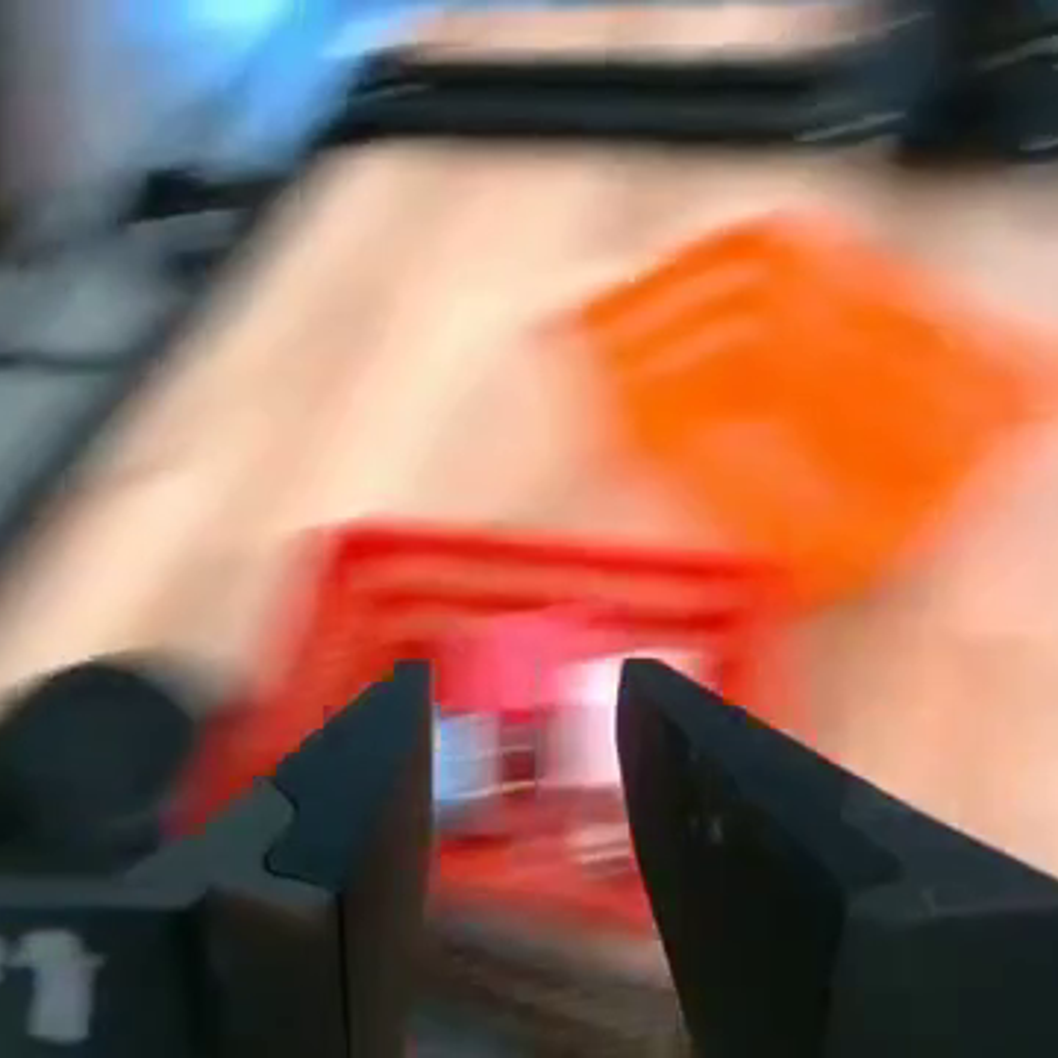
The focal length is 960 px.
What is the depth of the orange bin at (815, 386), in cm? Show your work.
Physical span ~ 14.8 cm
Edges: (709, 235), (951, 508)
Span in the image = sqrt((951 - 709)**2 + (508 - 235)**2) = 365 px
Distance = focal length * physical span / span in the image = 960 * 14.8 / 365 = 38.9 cm
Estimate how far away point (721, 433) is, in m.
0.398
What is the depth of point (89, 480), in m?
0.458
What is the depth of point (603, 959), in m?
0.249
